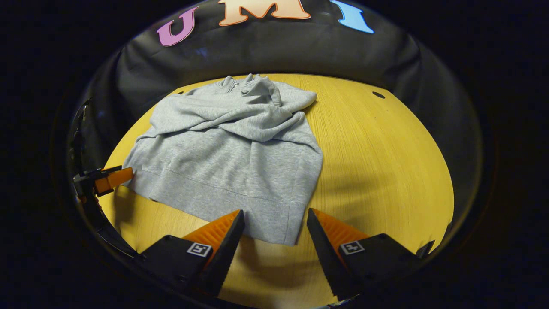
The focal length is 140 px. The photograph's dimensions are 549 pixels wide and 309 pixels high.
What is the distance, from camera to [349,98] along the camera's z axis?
322mm

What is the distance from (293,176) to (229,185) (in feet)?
0.266

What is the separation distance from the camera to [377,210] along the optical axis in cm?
13.3

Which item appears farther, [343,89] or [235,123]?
[343,89]

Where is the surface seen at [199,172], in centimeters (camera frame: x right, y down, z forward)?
(-10.6, 2.3, 17.3)

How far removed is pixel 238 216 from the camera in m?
0.123

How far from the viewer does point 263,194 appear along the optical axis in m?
0.151

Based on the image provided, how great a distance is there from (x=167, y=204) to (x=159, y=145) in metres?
0.161

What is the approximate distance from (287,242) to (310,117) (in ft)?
0.810

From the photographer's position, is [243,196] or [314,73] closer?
[243,196]

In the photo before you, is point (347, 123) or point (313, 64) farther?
point (313, 64)

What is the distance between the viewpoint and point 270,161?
18.7 centimetres

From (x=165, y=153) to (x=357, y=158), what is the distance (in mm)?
336

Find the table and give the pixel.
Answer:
(386, 171)

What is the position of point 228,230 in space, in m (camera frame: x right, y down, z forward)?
(-0.039, 0.069, 0.097)

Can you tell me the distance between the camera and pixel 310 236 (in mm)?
126

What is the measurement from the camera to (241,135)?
0.659 ft

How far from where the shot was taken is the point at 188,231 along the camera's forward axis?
0.124 meters
